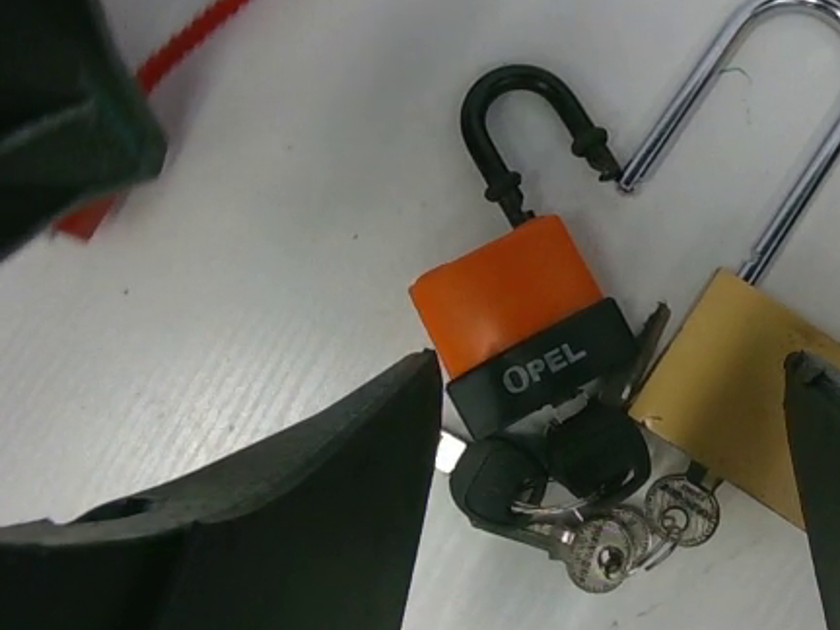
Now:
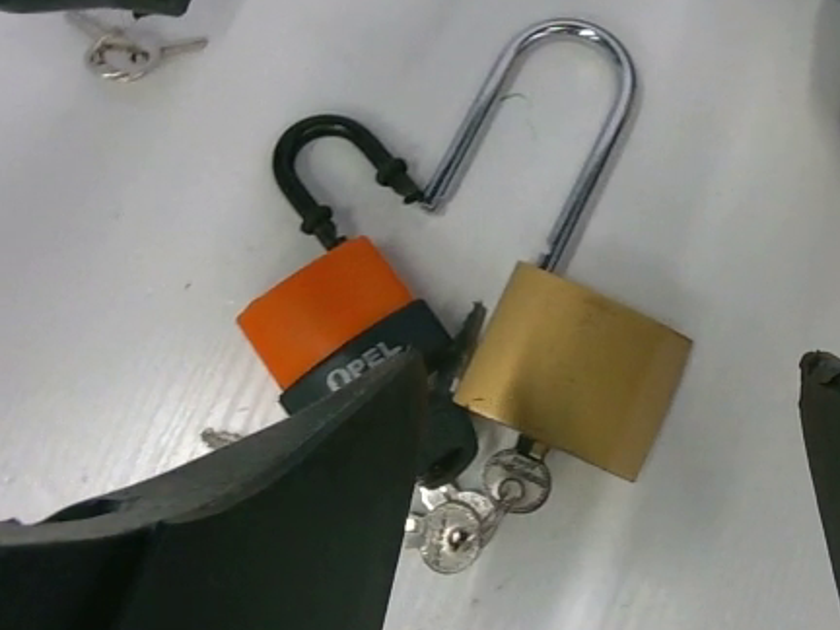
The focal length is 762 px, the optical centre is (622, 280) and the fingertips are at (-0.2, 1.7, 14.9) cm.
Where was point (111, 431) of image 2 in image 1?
[259, 381]
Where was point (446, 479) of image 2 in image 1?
[614, 499]
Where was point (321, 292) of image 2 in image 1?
[504, 275]
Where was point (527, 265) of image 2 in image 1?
[727, 273]
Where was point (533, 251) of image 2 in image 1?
[735, 257]
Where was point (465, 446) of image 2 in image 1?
[636, 466]
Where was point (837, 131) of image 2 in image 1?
out of view
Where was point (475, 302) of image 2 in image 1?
[659, 302]
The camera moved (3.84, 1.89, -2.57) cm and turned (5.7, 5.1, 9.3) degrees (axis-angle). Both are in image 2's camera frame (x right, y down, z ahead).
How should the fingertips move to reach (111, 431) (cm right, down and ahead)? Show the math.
Match in image 1: (259, 381)
Lens distortion: small
With the camera's turn undone = (259, 381) rotated by (-5.7, -5.1, -9.3) degrees = (192, 534)
Disparity in y = 534 − 431 = 103 px
Pixels from centre = 534 − 280 = 254 px
Depth = (focal length × move down − pixels from centre × move ahead) / disparity = (762 × 1.89 − 254 × (-2.57)) / 103 = (1440.18 − (-652.78)) / 103 = 2092.96 / 103 = 20.3 cm
Right of the camera ≈ -13.8 cm
Down from the camera ≈ 4.1 cm
Offset = (right, down, depth) − fingertips = (-13.8, 4.1, 20.3) − (-0.2, 1.7, 14.9) = (-13.6, 2.4, 5.4) cm
Is that point where the fingertips would close? no
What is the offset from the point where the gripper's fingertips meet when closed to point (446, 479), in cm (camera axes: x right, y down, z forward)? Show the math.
Match in image 1: (614, 499)
Lens distortion: small
With the camera's turn undone = (614, 499) rotated by (-5.7, -5.1, -9.3) degrees = (588, 588)
Disparity in x = 588 − 446 = 142 px
Pixels from centre = 588 − 622 = -34 px
Depth = (focal length × move right − pixels from centre × move ahead) / disparity = (762 × 3.84 − (-34) × (-2.57)) / 142 = (2926.08 − 87.38) / 142 = 2838.7 / 142 = 20.0 cm
Right of the camera = (x − centre x) × depth / focal length = (446 − 622) × 20.0 / 762 = -4.6 cm
Down from the camera = (y − centre y) × depth / focal length = (479 − 280) × 20.0 / 762 = 5.2 cm
Offset = (right, down, depth) − fingertips = (-4.6, 5.2, 20.0) − (-0.2, 1.7, 14.9) = (-4.4, 3.5, 5.1) cm
Is that point where the fingertips would close? no
